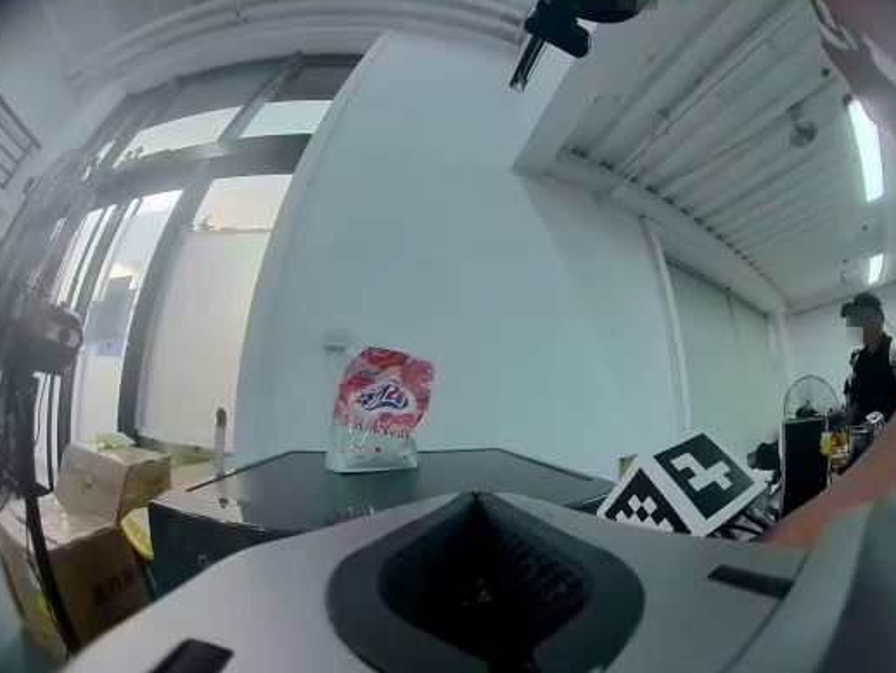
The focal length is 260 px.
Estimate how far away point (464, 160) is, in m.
1.32
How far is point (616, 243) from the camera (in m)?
1.60
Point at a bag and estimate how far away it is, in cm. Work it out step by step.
Pixel: (381, 402)
Opposite edges: (334, 405), (419, 421)
Span in pixels = sqrt((419 - 334)^2 + (421 - 405)^2) = 86 px
Actual span ≈ 17.7 cm
Distance = focal length * actual span / span in pixels = 260 * 17.7 / 86 = 53.5 cm
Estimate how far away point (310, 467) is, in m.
0.46
